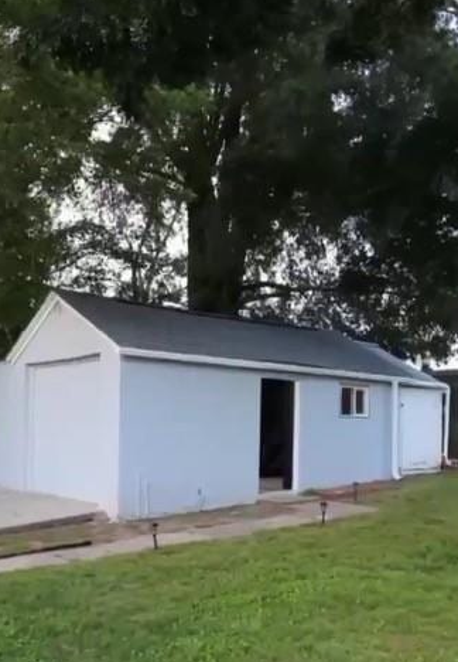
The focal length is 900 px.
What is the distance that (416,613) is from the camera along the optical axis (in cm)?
566

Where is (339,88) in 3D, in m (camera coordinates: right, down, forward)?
(1.95, -4.26, 15.78)

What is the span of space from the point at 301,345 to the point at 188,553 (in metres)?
8.24

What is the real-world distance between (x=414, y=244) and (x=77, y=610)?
5.22 meters

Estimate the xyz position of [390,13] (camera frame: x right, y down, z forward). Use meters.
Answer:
(1.23, -2.41, 6.82)

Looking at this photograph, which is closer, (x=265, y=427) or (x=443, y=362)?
(x=265, y=427)

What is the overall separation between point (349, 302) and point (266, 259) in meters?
2.19

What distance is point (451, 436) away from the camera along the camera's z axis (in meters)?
20.2

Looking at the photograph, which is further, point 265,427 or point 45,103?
point 265,427

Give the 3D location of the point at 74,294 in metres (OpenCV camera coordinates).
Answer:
(-2.33, -0.54, 13.46)

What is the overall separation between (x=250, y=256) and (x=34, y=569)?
14105mm

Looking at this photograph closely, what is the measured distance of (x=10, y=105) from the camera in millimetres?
13667

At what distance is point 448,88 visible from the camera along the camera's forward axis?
9305 mm

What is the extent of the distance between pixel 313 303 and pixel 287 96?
6488mm

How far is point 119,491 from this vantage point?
1172 centimetres

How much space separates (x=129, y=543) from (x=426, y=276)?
27.9ft

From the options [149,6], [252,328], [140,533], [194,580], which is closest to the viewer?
[149,6]

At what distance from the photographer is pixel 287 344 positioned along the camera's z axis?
15.8 meters

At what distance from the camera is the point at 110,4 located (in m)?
5.83

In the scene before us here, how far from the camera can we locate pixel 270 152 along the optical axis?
17.3 metres

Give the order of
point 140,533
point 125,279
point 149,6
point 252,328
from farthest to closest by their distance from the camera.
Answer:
point 125,279
point 252,328
point 140,533
point 149,6

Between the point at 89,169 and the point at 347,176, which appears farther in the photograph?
the point at 89,169

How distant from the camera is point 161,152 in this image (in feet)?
60.5
